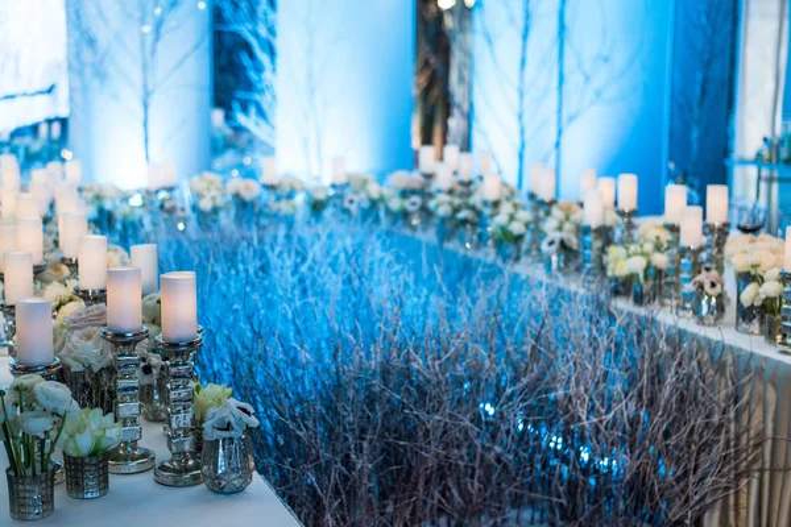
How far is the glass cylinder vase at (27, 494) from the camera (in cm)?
150.0
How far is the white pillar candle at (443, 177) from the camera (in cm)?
502.0
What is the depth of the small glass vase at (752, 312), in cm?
285.2
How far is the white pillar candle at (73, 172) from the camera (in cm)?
507.4
